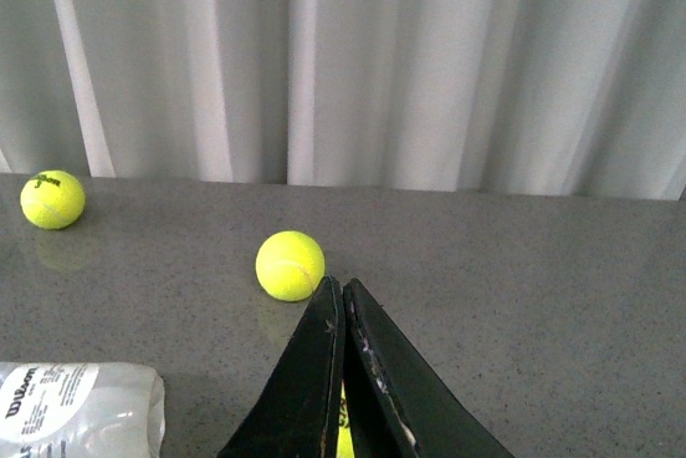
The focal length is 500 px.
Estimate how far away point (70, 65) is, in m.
0.61
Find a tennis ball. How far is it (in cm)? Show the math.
Position in the image: (52, 196)
Edge pixels: (39, 173), (65, 225)
Span in pixels = √((65 - 39)² + (225 - 173)²) = 58 px
Actual span ≈ 6.7 cm
Depth = focal length × actual span / span in pixels = 500 × 6.7 / 58 = 57.8 cm
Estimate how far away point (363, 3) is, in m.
0.56
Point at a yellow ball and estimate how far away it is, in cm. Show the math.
Position in the image: (290, 261)
Edge pixels: (289, 230), (289, 300)
Span in pixels = 300 - 230 = 70 px
Actual span ≈ 6.6 cm
Depth = focal length × actual span / span in pixels = 500 × 6.6 / 70 = 47.1 cm
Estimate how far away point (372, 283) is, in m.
0.51
